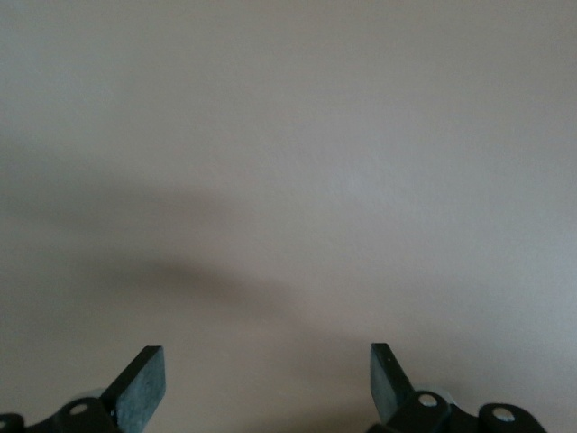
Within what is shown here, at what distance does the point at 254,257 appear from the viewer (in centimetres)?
29.1

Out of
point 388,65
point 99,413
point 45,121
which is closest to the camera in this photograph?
point 99,413

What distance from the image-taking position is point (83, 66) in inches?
9.93

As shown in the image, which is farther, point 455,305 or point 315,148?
point 455,305

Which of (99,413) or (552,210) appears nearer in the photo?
(99,413)

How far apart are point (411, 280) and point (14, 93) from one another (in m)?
0.35

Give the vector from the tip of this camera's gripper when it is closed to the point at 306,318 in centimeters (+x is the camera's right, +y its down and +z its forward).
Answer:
(2.3, 2.4, 14.0)

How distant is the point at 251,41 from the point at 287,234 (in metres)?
0.15

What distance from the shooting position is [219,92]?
269mm

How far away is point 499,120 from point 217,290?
28.7cm

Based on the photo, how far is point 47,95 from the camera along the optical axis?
25.1cm

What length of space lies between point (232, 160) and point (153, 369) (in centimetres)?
17.5

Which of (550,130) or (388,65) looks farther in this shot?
(550,130)

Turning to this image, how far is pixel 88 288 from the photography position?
0.27 meters

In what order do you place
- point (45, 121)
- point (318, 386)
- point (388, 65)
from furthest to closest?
point (318, 386) → point (388, 65) → point (45, 121)

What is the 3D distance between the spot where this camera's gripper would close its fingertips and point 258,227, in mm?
137

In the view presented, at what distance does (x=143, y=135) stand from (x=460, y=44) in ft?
0.89

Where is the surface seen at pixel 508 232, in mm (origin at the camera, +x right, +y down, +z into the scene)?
(203, 11, 324)

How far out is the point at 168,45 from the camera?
0.850 ft

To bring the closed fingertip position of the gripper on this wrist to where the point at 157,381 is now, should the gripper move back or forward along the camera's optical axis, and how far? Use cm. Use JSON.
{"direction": "back", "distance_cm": 2.1}

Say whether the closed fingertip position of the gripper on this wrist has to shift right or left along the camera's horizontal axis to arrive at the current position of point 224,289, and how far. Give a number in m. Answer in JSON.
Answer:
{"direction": "left", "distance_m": 0.046}

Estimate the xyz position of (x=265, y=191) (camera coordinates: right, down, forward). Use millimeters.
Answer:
(-21, -23, 285)

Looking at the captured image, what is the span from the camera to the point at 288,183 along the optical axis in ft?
0.94

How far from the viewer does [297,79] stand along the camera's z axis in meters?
0.28

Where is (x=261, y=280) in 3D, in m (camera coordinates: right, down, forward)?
(-0.025, 0.050, 0.294)

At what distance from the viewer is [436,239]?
313mm

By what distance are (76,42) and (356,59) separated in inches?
8.28
